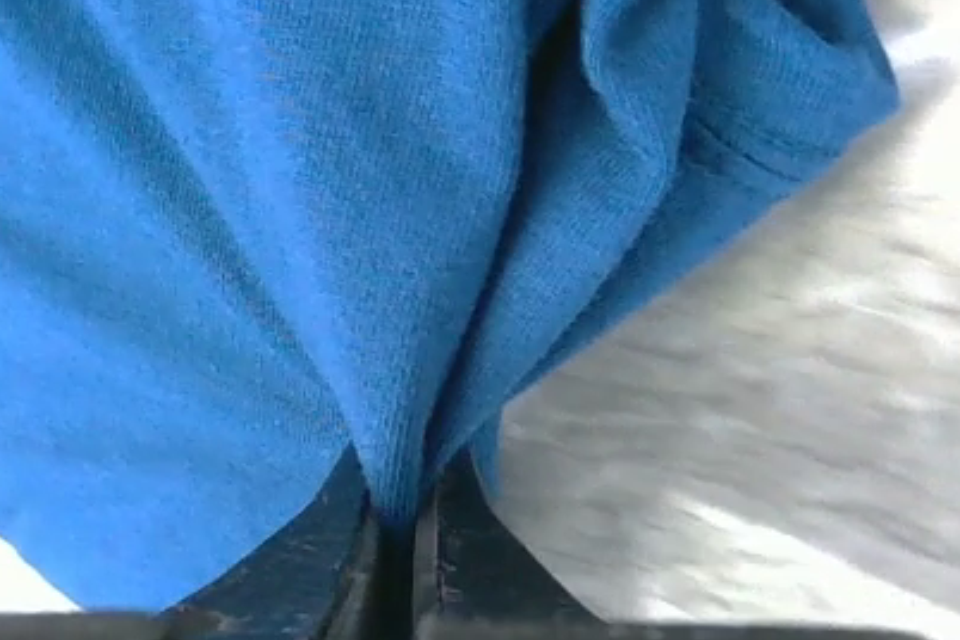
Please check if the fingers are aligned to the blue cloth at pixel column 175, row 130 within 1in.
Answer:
no
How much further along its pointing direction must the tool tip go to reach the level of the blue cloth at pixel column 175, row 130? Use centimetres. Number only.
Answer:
3.8
